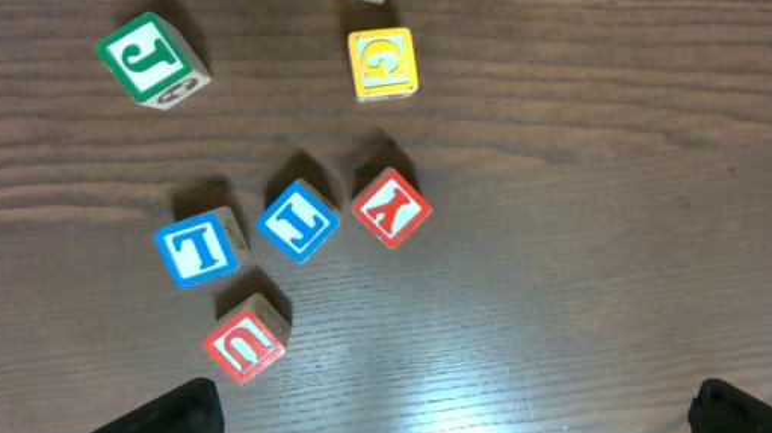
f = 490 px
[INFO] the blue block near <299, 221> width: 3 centimetres
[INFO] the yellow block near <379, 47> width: 3 centimetres
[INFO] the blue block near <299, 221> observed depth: 24 centimetres
